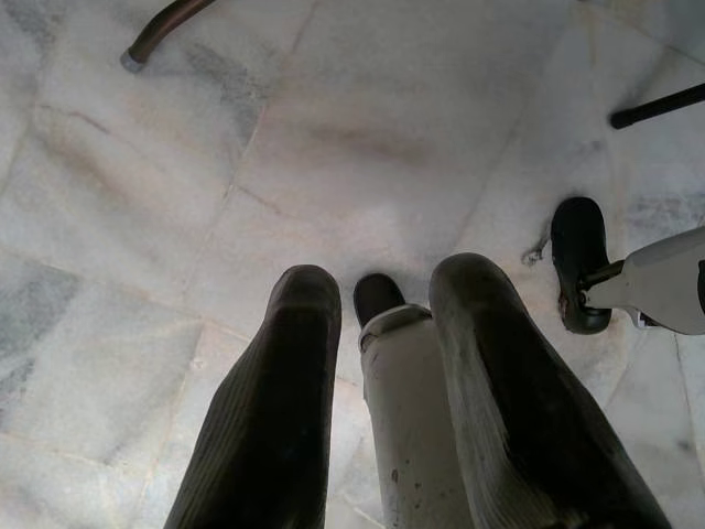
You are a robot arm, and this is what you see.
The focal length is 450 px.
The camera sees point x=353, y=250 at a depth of 0.628 meters.
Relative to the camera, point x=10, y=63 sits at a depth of 0.596 meters.
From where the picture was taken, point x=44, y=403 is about 0.628 meters away.
